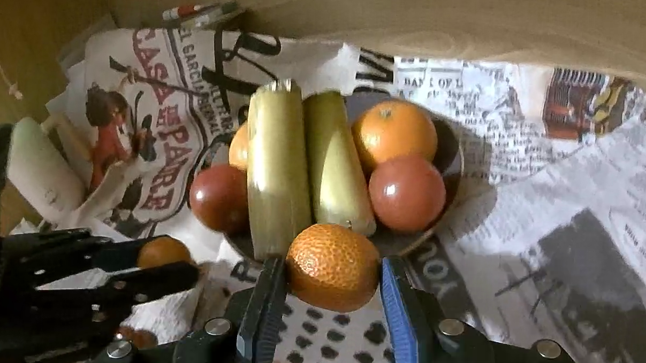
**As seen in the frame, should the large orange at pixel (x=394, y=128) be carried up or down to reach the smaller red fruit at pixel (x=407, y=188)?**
Down

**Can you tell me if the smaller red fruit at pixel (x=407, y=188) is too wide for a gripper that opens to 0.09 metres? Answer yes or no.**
No

